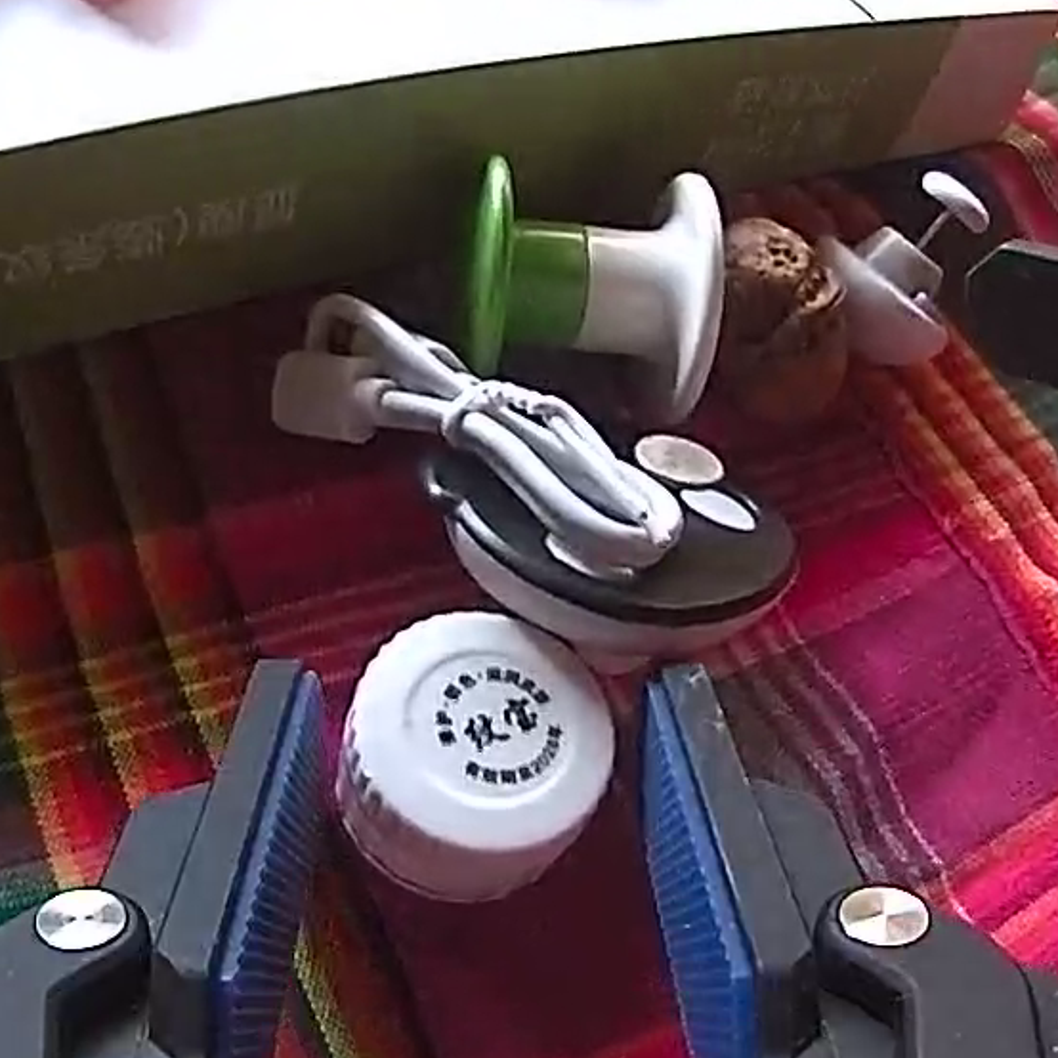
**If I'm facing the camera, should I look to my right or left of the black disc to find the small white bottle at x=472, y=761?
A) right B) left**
A

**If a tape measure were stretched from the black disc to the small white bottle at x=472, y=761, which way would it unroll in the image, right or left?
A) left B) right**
A

